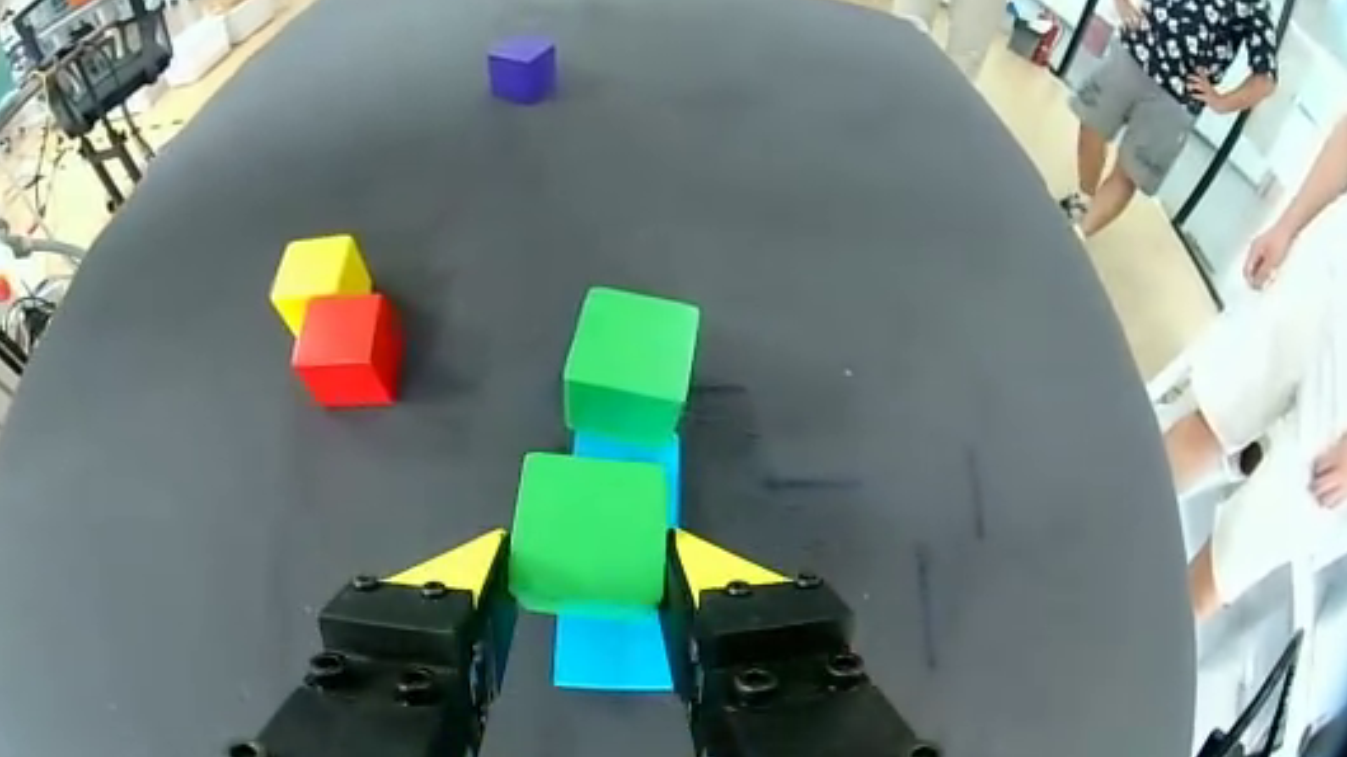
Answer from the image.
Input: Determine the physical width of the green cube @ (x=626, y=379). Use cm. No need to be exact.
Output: 3
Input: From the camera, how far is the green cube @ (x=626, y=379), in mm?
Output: 128
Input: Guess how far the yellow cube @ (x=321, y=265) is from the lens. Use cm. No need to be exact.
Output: 18
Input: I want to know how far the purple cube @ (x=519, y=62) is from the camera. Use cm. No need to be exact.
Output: 28
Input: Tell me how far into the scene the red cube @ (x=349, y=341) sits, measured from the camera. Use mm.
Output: 165
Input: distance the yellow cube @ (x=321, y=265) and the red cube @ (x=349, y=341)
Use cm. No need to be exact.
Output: 4
